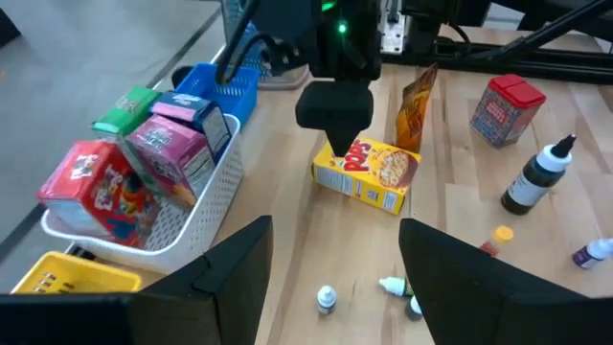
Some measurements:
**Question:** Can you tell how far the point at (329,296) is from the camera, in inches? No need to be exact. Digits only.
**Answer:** 12

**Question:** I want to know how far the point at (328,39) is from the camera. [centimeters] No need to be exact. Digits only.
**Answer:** 27

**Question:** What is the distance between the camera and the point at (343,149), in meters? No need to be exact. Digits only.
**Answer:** 0.33

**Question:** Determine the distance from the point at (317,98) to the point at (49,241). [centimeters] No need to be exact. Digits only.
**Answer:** 161

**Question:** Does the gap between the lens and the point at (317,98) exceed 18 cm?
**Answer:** yes

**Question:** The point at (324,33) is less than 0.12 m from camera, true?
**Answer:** no

